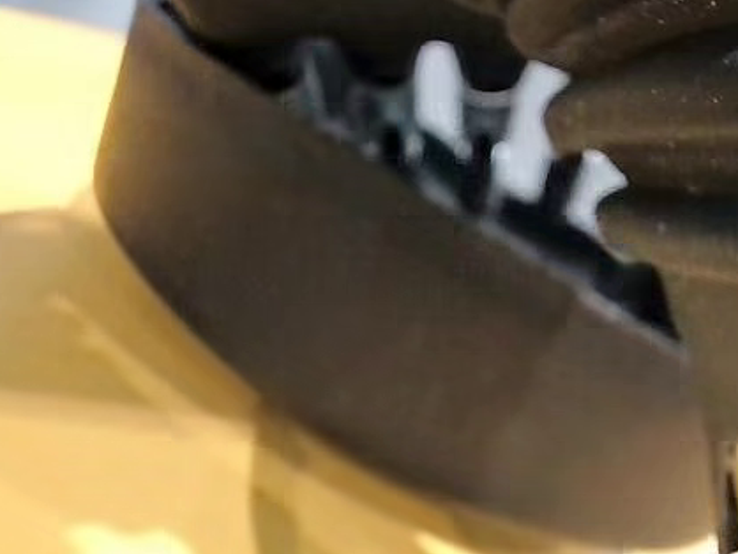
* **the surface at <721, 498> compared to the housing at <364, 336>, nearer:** The surface at <721, 498>.
